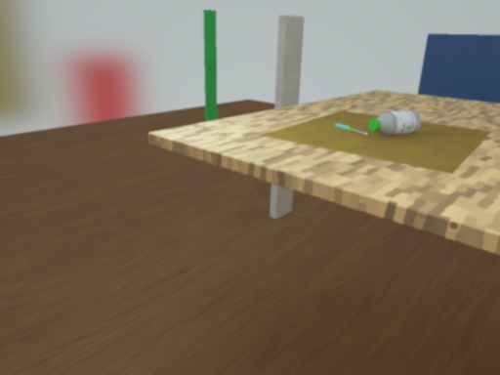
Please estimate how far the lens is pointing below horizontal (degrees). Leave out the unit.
21

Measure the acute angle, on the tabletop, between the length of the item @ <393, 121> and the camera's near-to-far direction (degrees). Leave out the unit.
67

